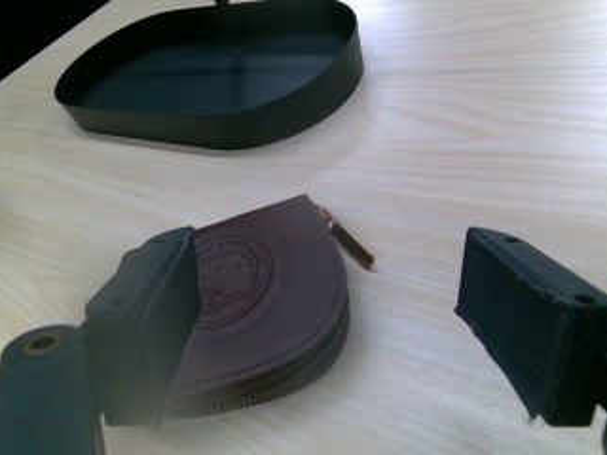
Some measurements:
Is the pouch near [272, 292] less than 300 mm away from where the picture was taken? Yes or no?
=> yes
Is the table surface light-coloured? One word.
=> Yes
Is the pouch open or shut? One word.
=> Shut
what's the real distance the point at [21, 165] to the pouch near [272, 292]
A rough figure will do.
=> 311 mm
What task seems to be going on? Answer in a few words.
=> Picking up a small pouch
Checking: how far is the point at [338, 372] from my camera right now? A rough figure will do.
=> 165 mm
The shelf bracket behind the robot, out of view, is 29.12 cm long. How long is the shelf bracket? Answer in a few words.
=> 29.12 cm
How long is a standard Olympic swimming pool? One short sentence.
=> A standard Olympic swimming pool is 50 metres long.
